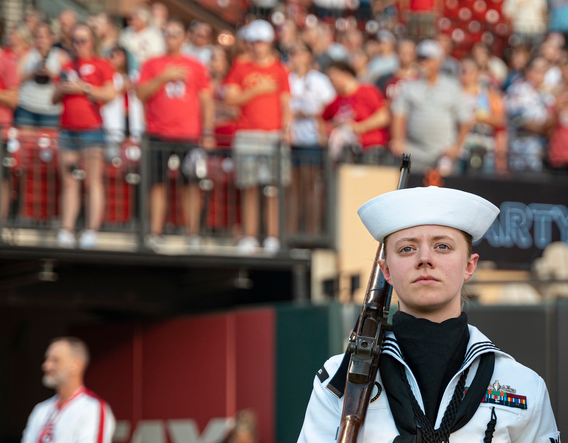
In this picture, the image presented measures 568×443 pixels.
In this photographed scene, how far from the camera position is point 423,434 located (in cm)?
259

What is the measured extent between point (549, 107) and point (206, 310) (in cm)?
495

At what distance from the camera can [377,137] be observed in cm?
1023

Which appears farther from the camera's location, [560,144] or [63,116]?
[560,144]

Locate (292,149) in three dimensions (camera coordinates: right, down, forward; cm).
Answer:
(9, -76, 991)

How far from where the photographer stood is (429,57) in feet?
33.4

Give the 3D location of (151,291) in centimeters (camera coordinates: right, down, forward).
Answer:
(-156, 83, 1110)

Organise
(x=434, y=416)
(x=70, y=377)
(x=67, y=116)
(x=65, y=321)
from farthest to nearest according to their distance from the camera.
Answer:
(x=65, y=321), (x=67, y=116), (x=70, y=377), (x=434, y=416)

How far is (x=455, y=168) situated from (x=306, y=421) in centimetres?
780

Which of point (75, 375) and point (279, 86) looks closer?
point (75, 375)

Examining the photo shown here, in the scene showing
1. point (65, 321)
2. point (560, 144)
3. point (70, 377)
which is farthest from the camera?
point (65, 321)

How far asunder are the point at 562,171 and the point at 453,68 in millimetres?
2066

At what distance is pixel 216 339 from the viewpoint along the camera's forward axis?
1101 centimetres

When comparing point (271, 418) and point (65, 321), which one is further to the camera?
point (65, 321)

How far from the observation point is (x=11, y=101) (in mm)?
9026

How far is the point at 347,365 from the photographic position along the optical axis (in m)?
2.73

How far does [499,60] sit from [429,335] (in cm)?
1268

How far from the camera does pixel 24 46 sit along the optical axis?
9499 mm

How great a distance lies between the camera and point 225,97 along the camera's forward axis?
9679 mm

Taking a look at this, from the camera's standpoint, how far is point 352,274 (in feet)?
29.3

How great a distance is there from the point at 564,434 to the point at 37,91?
574cm

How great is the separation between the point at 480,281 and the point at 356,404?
15.5 feet

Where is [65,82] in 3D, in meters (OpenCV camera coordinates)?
(-2.03, -1.29, 8.80)
